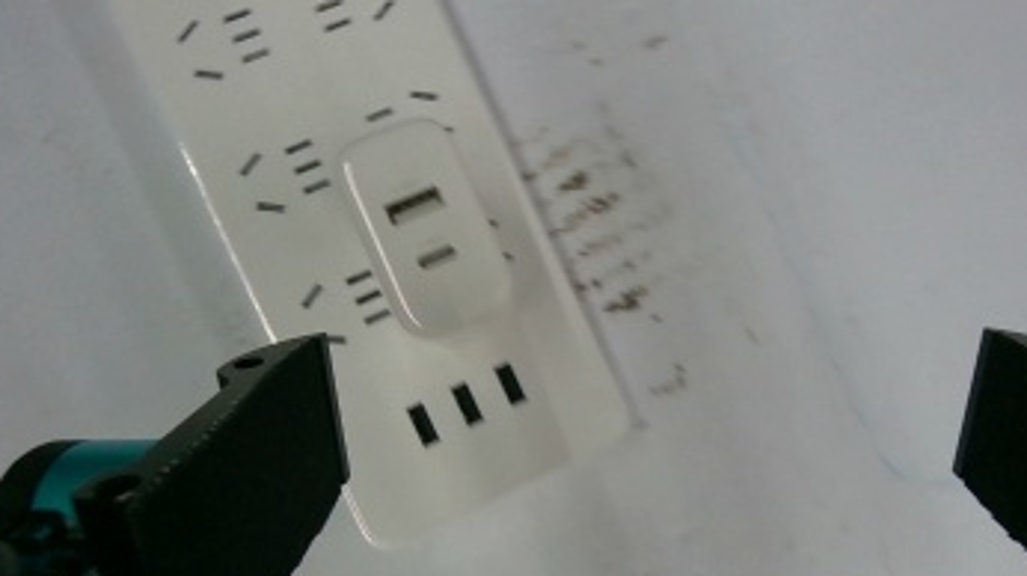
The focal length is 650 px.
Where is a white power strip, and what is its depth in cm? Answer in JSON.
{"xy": [327, 126], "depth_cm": 18.8}
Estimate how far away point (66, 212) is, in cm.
20.2
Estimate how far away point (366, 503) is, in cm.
18.6
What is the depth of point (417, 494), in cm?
18.8
